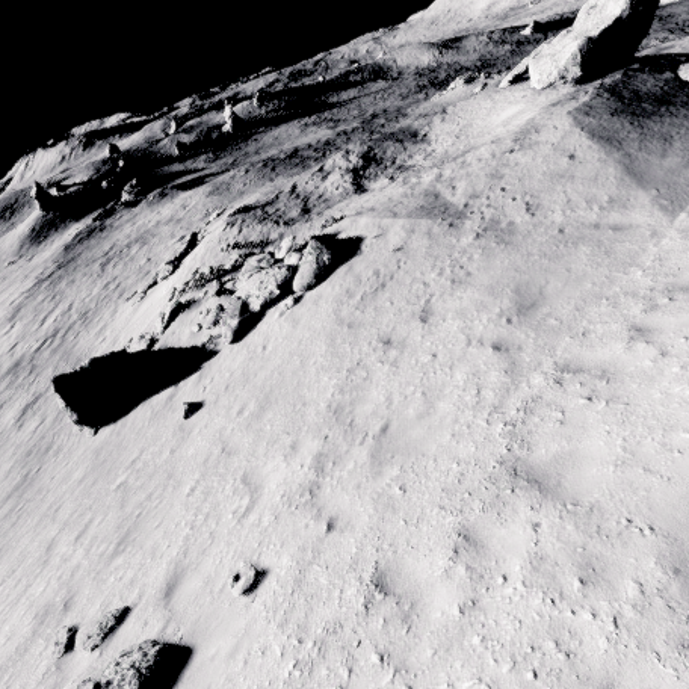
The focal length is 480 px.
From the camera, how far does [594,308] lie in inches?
340

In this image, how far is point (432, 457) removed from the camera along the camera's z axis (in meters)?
7.33

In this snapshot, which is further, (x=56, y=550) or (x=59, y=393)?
(x=59, y=393)

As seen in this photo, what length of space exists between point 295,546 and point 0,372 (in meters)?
30.2

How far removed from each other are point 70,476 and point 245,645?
10.9m

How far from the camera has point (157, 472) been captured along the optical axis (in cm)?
1154

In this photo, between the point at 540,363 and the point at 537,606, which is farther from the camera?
the point at 540,363

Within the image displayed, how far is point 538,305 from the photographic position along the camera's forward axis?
9.26 metres

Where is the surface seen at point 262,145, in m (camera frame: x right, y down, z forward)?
(-12.97, -30.77, 73.61)

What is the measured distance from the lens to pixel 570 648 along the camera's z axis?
4.30m

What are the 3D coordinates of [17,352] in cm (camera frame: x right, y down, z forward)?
(-2180, 54, 3015)

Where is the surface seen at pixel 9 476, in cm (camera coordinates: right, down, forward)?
(-1259, 496, 1703)

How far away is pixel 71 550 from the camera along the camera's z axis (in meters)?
10.5

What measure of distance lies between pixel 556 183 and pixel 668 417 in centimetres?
831

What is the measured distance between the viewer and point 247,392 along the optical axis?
12.2m

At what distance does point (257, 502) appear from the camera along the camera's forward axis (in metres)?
8.48

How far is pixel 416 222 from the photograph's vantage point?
47.4ft

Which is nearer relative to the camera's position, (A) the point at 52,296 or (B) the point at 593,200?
(B) the point at 593,200

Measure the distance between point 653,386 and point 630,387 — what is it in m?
0.24

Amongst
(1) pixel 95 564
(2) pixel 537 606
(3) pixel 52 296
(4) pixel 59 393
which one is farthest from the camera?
(3) pixel 52 296

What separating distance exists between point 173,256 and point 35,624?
20.3 meters

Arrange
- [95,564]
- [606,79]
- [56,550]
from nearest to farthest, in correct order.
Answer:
[95,564] < [56,550] < [606,79]

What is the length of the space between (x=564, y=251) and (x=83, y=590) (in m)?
11.8
